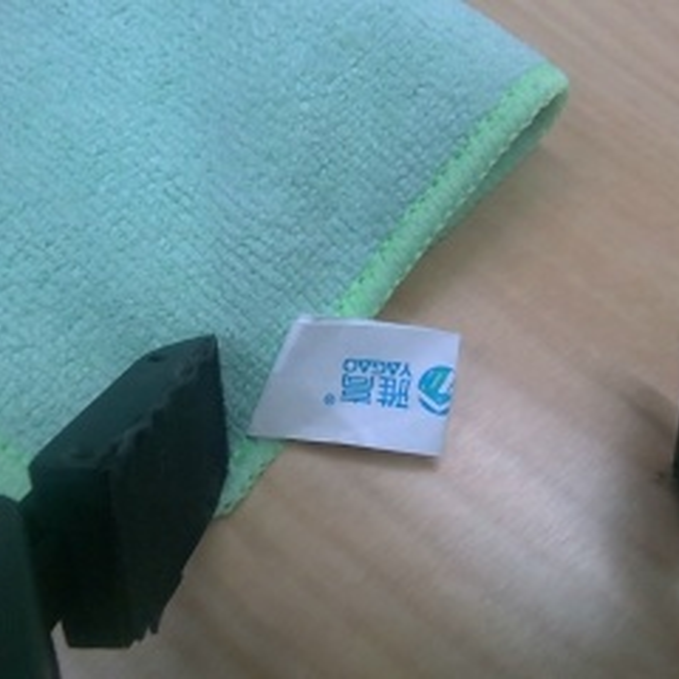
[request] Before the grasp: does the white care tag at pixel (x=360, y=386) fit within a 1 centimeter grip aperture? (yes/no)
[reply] No.
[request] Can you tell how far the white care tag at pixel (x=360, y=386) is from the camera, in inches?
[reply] Approximately 4.1 inches.
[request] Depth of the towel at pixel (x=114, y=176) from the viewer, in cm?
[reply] Approximately 10.0 centimeters.
